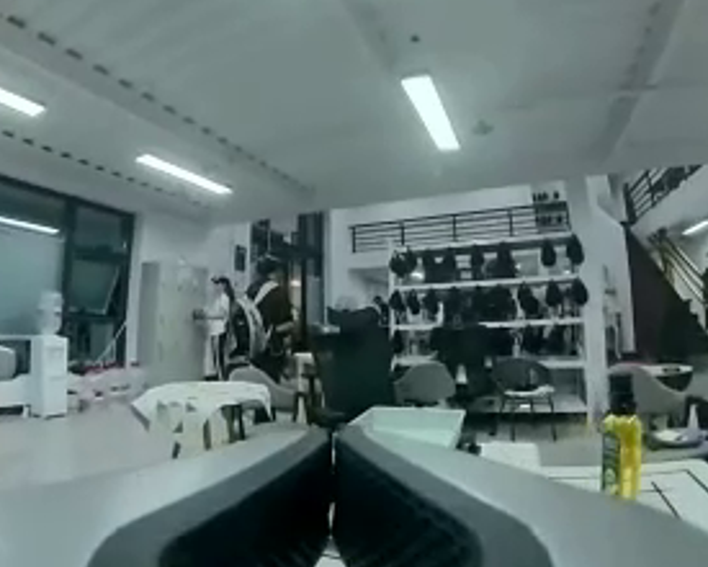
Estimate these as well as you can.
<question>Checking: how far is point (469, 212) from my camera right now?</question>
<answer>6.16 m.</answer>
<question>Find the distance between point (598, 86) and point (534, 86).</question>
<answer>0.55 m.</answer>
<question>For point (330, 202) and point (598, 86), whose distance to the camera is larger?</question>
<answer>Point (330, 202).</answer>
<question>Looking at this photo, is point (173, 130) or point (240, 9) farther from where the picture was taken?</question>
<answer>Point (173, 130).</answer>
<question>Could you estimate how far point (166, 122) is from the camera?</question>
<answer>2.86 m.</answer>
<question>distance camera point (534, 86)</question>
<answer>2.66 m.</answer>
